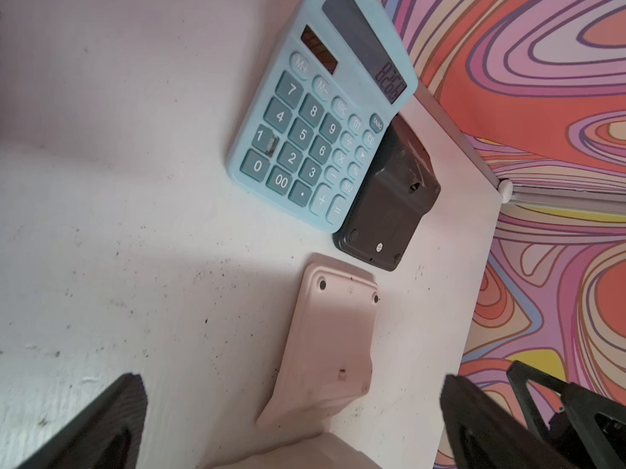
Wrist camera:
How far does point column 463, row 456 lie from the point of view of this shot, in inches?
3.4
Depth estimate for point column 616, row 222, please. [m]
0.554
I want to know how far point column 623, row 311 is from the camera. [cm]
52.9
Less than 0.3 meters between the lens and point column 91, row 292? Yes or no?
yes
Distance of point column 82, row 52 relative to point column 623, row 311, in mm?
811
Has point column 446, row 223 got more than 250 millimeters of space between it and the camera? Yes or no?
yes
